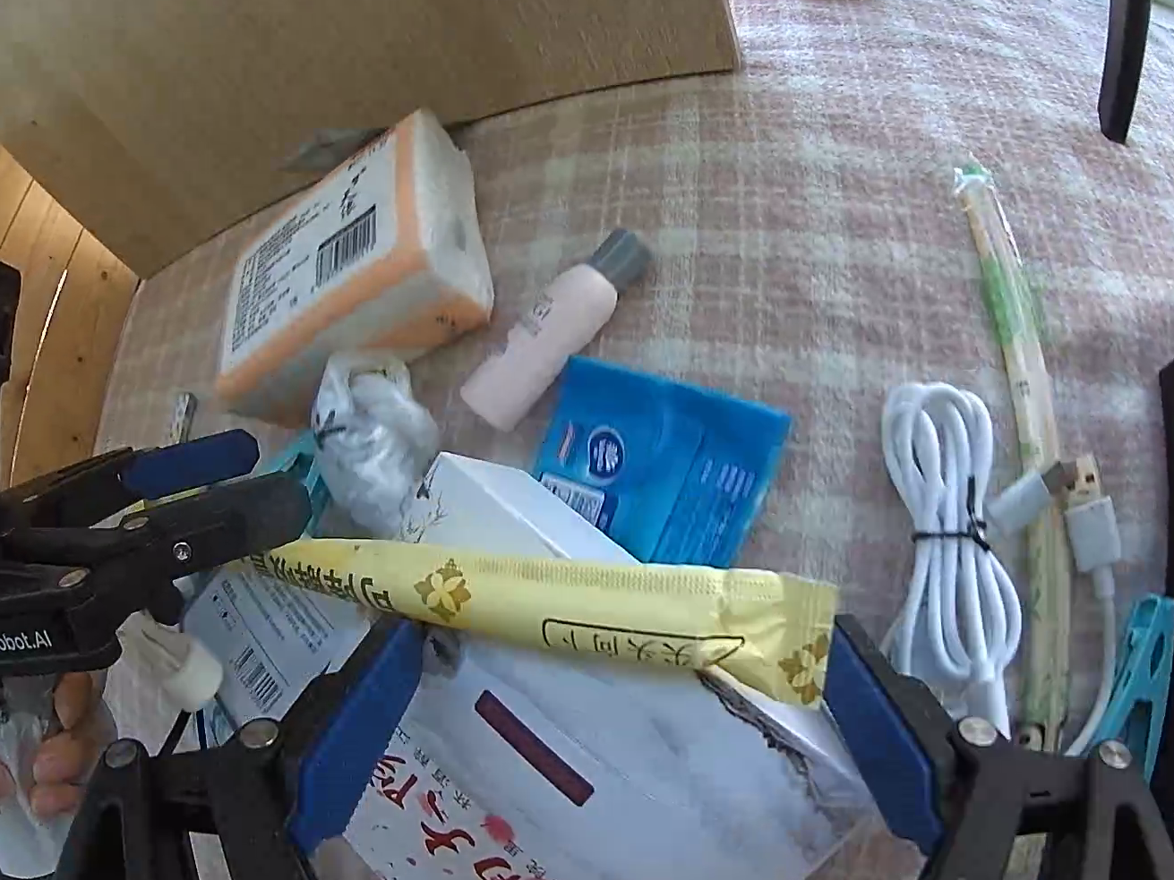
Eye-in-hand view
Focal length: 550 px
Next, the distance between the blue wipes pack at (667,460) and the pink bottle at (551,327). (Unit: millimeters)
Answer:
65
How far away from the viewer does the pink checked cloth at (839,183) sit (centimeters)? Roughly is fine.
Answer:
18
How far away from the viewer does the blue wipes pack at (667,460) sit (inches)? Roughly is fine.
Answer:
7
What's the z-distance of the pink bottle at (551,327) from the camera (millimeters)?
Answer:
191
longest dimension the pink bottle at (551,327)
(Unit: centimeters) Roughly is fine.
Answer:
9
